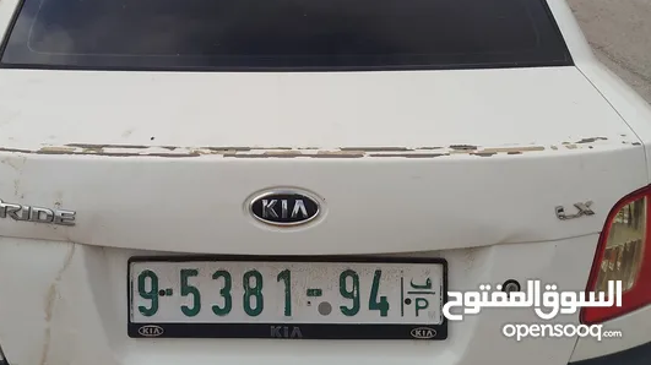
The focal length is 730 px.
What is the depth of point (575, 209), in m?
1.201
